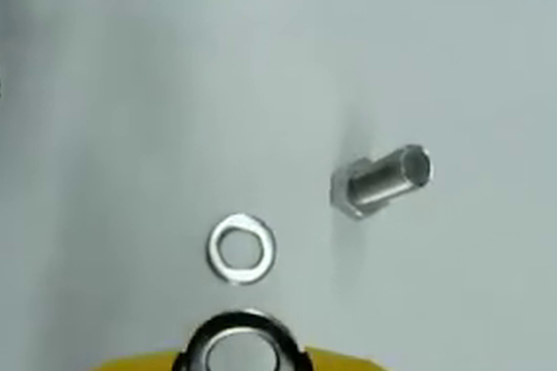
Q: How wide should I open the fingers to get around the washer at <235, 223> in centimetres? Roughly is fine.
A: 3
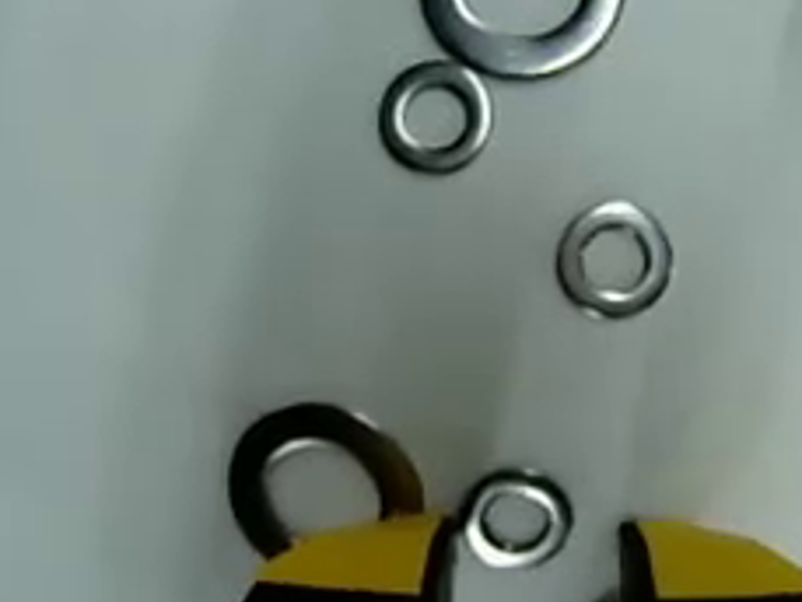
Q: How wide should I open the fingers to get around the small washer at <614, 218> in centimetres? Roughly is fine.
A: 2
